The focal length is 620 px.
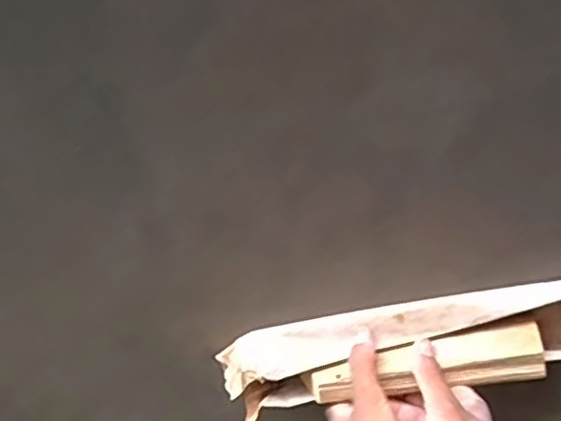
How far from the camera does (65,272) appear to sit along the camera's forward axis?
45.3cm

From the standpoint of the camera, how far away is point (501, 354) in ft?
1.45

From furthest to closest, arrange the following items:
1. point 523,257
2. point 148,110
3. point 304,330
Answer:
point 304,330 → point 523,257 → point 148,110

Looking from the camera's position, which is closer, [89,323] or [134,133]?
[134,133]

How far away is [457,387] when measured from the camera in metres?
0.46

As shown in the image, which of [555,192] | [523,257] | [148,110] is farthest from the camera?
[523,257]

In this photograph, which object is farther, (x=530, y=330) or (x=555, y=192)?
(x=530, y=330)

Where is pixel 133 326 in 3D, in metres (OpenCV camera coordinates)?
(-0.116, 0.092, 0.495)

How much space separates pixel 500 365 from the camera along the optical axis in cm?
44.9

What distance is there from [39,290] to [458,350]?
0.31 metres

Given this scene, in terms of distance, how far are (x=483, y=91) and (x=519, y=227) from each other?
0.12 meters

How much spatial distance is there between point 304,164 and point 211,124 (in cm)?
5.9

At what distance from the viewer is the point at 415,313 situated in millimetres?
458

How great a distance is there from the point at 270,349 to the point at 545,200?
0.23 m

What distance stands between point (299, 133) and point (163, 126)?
0.246 ft

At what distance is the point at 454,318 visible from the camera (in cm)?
45.0

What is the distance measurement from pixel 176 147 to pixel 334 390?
0.23 meters

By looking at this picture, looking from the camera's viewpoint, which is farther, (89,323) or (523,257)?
(89,323)

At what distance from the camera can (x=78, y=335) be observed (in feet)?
1.64

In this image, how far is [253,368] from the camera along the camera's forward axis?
1.601 feet

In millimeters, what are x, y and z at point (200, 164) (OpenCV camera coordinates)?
(-46, -27, 361)

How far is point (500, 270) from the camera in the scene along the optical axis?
434mm

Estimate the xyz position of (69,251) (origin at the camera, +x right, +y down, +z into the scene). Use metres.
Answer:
(-0.146, 0.029, 0.437)
